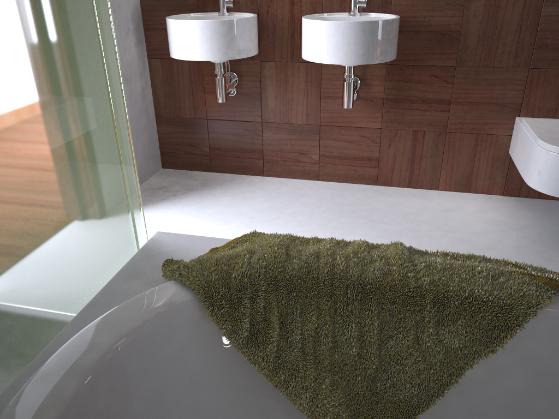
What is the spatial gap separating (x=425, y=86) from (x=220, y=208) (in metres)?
1.15

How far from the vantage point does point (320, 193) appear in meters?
2.53

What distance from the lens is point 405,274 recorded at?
3.12 feet

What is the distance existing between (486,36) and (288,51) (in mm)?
913

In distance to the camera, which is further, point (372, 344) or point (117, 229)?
point (117, 229)

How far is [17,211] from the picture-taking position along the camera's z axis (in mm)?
796

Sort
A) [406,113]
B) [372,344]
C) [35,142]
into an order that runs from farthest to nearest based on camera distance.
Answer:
[406,113] → [372,344] → [35,142]

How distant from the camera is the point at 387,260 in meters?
1.00

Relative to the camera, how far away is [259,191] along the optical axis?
8.43ft

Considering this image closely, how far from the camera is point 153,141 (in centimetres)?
276

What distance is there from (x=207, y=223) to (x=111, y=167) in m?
1.21

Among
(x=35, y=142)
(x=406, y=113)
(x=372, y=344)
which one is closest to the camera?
(x=35, y=142)

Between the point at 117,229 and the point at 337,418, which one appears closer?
the point at 337,418

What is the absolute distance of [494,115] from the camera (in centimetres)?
231

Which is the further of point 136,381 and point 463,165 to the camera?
point 463,165

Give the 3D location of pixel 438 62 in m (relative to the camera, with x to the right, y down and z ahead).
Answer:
(0.74, -0.69, 2.26)

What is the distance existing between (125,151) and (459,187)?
190 centimetres

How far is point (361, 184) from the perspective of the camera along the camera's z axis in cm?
262

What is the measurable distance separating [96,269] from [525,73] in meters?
2.05

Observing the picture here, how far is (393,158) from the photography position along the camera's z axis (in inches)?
99.1

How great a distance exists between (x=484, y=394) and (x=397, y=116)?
167 cm

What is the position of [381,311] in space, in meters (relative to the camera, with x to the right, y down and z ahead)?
(0.20, 0.20, 0.94)

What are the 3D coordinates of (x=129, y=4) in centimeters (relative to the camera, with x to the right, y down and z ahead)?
(-74, -101, 239)
